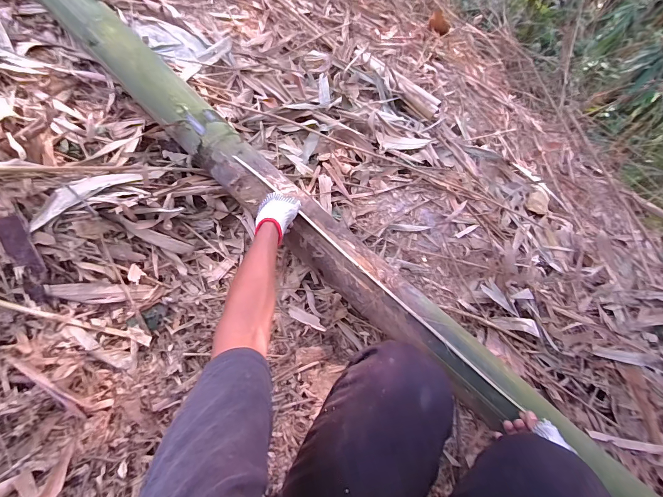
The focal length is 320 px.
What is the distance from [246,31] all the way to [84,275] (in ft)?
3.224

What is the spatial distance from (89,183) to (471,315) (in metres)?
0.909

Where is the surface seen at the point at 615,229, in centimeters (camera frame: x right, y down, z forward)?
(127.8, -8.7, 144.0)

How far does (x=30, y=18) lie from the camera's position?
2.856 feet

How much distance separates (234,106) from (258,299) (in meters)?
0.728

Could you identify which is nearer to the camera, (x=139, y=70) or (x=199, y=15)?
(x=139, y=70)

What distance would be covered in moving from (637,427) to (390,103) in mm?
1089

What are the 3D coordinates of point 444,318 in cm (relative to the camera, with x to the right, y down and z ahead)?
(22.5, 14.1, 63.8)

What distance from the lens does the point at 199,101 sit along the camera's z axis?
0.752 m

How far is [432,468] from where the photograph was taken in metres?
0.355

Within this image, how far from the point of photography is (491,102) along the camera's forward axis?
1.507m

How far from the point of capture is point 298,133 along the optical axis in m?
0.957

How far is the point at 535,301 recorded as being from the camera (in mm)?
802

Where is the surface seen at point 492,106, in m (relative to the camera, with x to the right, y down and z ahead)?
(0.750, -0.665, 1.492)

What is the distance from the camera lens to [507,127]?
1.429 meters

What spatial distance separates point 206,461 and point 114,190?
25.51 inches

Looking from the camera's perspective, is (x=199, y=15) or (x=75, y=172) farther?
(x=199, y=15)

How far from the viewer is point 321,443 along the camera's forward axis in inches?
14.86

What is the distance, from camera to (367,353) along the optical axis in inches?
15.87

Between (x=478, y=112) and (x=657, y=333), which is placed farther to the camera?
(x=478, y=112)

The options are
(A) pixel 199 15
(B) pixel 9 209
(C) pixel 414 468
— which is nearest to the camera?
(C) pixel 414 468

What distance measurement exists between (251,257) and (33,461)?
49.5 centimetres

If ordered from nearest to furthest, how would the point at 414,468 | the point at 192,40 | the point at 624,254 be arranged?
the point at 414,468, the point at 192,40, the point at 624,254
